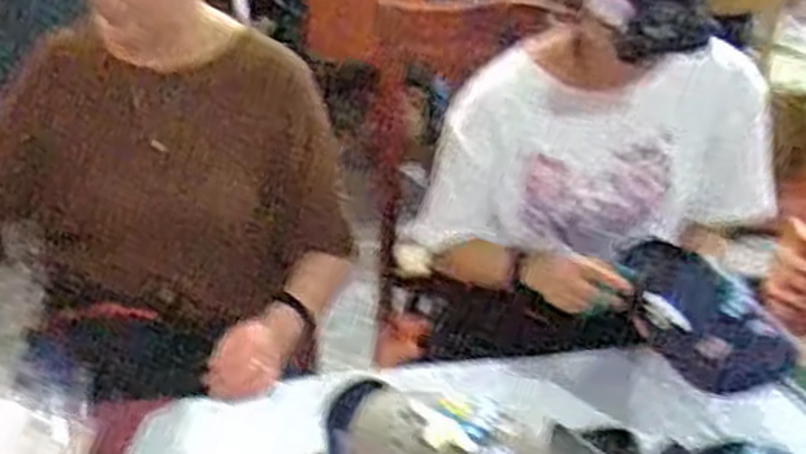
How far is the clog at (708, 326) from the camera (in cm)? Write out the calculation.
Endpoints: (626, 250), (773, 384)
Actual size ~ 23.1 cm
Size in pixels = sqrt((773 - 626)**2 + (384 - 250)**2) = 199 px
Focal length ~ 1000 px
Depth = focal length * actual size / size in pixels = 1000 * 23.1 / 199 = 116.1 cm
